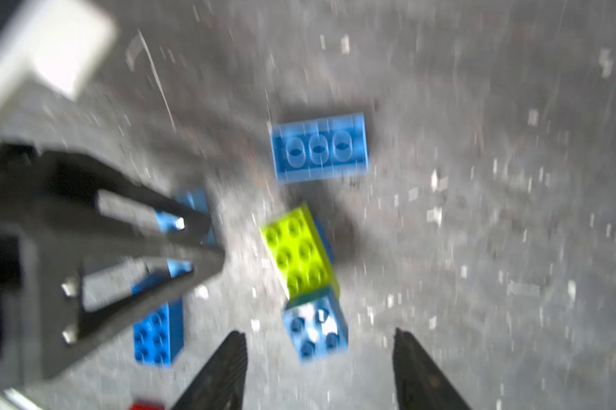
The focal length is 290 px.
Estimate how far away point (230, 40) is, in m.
0.21
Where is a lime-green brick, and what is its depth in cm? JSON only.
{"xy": [293, 241], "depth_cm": 19.4}
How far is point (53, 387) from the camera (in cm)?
27.5
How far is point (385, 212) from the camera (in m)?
0.22
